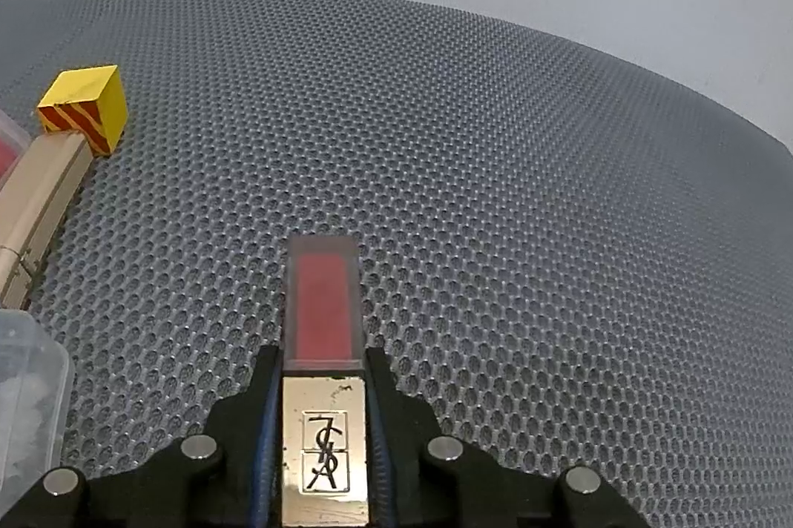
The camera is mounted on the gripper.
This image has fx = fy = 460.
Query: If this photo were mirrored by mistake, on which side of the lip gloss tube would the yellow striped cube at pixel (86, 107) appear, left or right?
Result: right
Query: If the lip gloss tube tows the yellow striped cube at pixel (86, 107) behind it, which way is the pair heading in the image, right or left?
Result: right
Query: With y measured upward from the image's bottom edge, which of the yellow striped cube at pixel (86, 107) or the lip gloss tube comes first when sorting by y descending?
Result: the yellow striped cube
